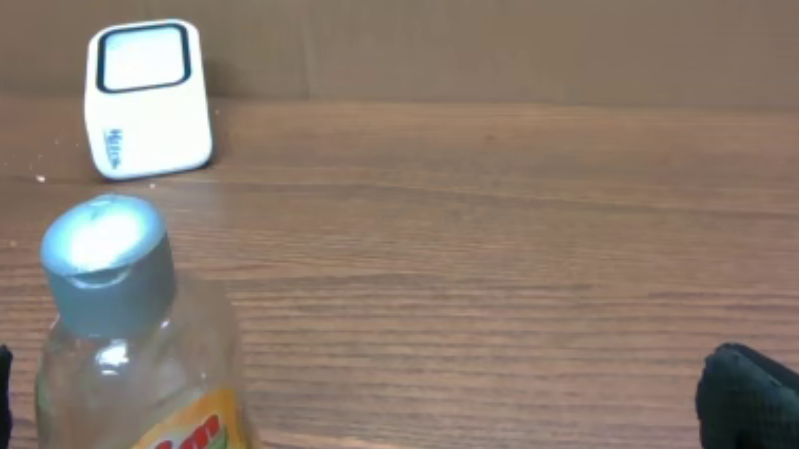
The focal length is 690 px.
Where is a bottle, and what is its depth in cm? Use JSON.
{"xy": [149, 441], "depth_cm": 18.2}
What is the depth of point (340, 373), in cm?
34.2
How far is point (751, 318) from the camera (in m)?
0.362
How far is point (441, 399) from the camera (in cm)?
32.3
